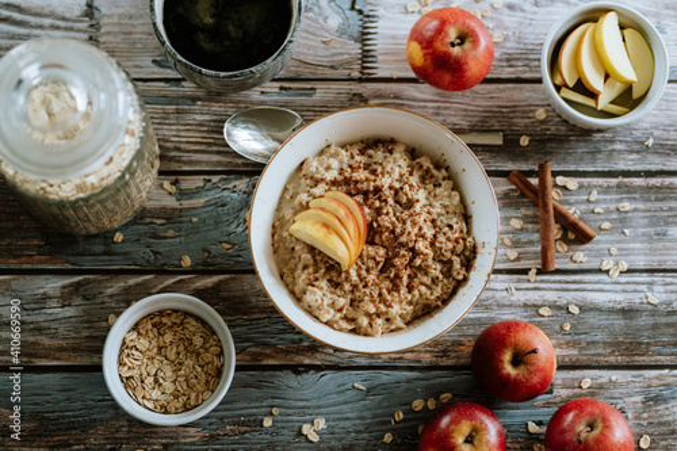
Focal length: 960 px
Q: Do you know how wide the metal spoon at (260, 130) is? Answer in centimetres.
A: Approximately 4.4 cm.
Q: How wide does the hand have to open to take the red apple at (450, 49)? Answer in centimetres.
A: Approximately 6.9 cm.
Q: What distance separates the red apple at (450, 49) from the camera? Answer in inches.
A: Approximately 29.5 in.
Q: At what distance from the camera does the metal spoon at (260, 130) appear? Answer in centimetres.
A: Approximately 77.6 cm.
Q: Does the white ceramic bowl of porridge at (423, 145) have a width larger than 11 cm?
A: Yes.
